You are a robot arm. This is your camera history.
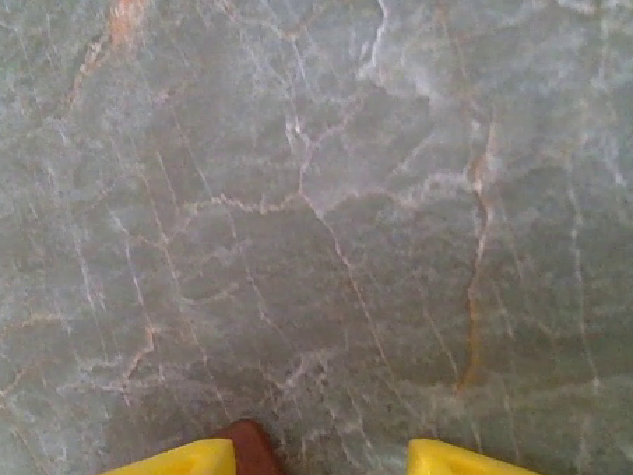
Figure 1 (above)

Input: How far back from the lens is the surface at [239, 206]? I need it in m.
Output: 0.108 m or so.
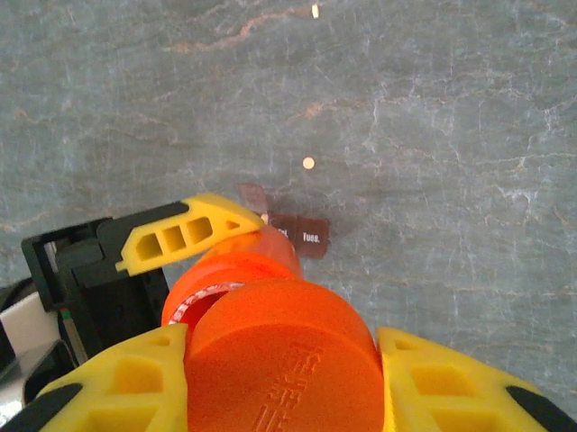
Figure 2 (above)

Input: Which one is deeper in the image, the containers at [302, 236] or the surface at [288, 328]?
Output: The containers at [302, 236] lies farther out.
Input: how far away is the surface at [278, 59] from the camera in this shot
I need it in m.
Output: 0.358 m from the camera.
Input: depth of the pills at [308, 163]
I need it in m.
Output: I'd say 0.355 m.
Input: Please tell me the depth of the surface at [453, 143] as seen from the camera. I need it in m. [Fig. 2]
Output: Approximately 0.322 m.
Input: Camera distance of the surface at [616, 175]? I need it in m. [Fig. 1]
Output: It's 0.069 m away.
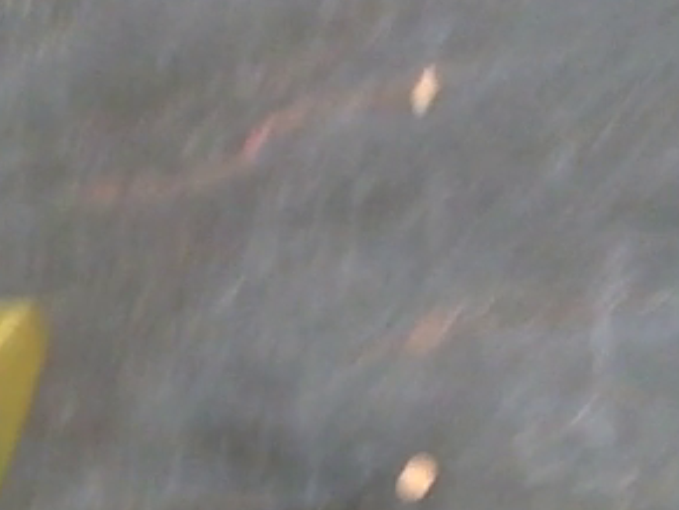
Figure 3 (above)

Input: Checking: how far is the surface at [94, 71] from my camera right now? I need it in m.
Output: It's about 0.430 m away.
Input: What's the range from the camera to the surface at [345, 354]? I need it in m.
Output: I'd say 0.342 m.
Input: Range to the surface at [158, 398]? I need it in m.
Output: Maybe 0.364 m.
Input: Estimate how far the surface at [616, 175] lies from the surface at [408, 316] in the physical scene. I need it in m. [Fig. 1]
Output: ~0.037 m
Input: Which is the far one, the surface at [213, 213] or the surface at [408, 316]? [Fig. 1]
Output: The surface at [213, 213], it's more distant.
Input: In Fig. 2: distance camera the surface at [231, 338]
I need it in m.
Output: Approximately 0.070 m.
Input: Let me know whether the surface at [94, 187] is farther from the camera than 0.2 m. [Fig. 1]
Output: No.
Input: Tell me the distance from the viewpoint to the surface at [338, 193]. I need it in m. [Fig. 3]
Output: Close to 0.365 m.
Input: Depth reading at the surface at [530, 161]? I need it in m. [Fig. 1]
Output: The camera is 0.075 m from the surface at [530, 161].
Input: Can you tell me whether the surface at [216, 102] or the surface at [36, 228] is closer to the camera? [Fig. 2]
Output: The nearer one is the surface at [216, 102].
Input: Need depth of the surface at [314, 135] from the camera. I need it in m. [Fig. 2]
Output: Somewhere near 0.354 m.
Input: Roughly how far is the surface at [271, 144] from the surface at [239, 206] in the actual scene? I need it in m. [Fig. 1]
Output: The distance is about 0.015 m.
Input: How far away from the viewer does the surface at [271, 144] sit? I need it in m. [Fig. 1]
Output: The depth is 0.101 m.
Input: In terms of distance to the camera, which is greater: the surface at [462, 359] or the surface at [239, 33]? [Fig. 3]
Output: My answer is the surface at [239, 33].
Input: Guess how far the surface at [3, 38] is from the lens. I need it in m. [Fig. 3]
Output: The camera is 0.459 m from the surface at [3, 38].
